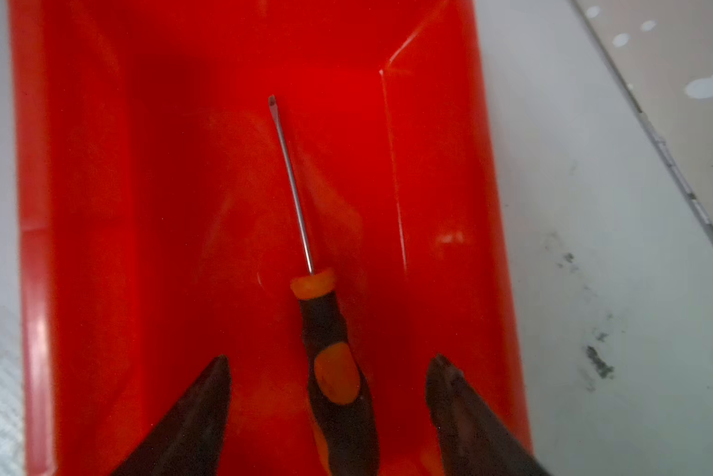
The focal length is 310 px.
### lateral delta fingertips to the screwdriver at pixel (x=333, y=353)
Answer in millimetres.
Looks like 2 mm to the right.

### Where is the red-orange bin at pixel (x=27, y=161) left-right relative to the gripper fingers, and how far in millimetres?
For the red-orange bin at pixel (x=27, y=161): 66 mm to the left.

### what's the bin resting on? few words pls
a whitish-grey flat surface

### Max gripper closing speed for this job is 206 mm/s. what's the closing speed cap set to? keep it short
206 mm/s

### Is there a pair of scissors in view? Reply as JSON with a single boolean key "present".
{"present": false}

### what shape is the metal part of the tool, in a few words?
long, thin, straight rod

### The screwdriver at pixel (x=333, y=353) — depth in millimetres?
Close to 118 mm.

